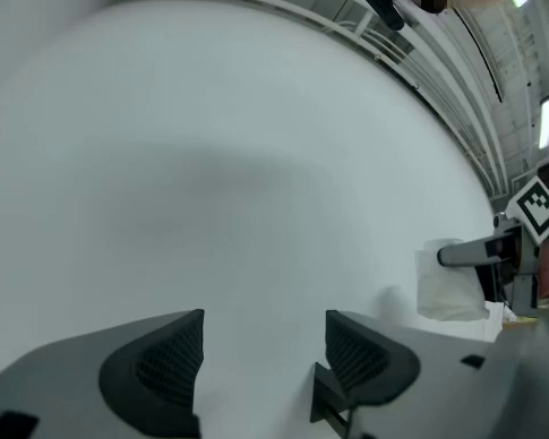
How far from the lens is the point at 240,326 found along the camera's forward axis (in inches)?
5.75

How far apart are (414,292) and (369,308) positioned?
141 mm

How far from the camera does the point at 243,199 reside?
0.623 ft

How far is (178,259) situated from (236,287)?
63 millimetres

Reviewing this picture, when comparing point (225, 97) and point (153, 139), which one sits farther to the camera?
point (225, 97)

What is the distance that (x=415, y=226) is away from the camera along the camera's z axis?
0.313m

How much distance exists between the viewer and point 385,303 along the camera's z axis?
0.714 feet

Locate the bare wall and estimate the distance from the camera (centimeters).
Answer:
(185, 169), 17.7 centimeters

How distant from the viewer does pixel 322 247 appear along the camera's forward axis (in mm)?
206

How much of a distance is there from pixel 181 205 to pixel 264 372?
7.69 inches

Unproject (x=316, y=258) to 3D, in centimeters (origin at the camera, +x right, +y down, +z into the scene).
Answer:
(5.0, 4.6, 19.9)

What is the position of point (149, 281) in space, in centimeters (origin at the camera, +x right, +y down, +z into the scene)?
(-11.6, 5.7, 13.0)

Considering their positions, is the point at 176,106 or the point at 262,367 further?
the point at 176,106

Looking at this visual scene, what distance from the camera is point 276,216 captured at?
0.648 ft

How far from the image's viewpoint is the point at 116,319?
0.106 m

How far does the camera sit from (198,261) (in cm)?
15.2

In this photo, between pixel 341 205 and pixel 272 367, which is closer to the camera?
pixel 272 367

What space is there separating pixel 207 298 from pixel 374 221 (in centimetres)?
26.3
